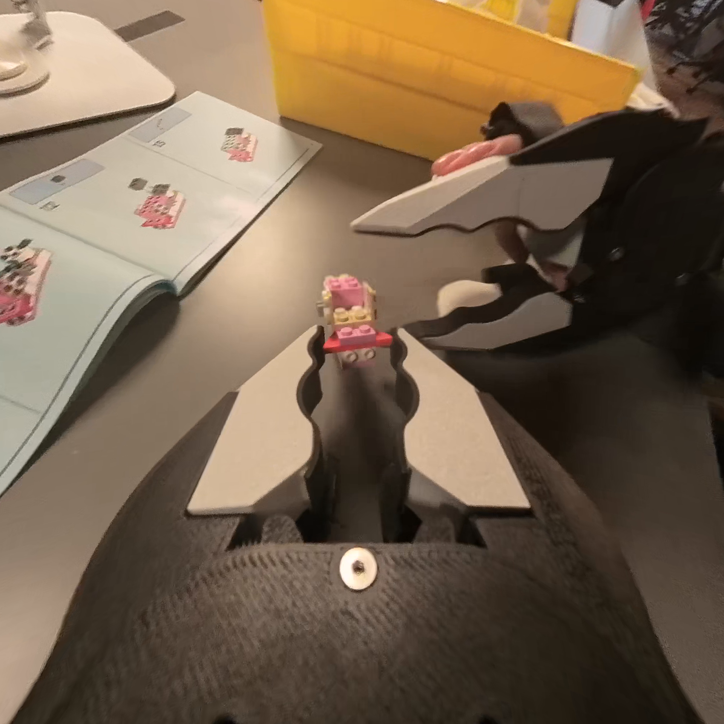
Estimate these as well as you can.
[request] Camera distance of the instruction booklet seen at column 129, row 219 in inches?
[reply] 7.7 in
[request] Camera-to-yellow bin seen at column 411, row 74 range in inches?
[reply] 9.4 in
[request] Is distance camera to the grey table seen at column 274, row 243 smaller than 20 in? Return a boolean.
[reply] True
[request] Okay, the point at column 509, row 302 versus the small pink brick model seen at column 348, row 313: which one's closer to the camera?
[reply] The small pink brick model seen at column 348, row 313
[request] How far back from the lens is the point at column 635, row 136 in inches?
[reply] 4.4 in
[request] Can you tell me which is farther away, the point at column 372, row 340 or the point at column 415, row 112?
[reply] The point at column 415, row 112
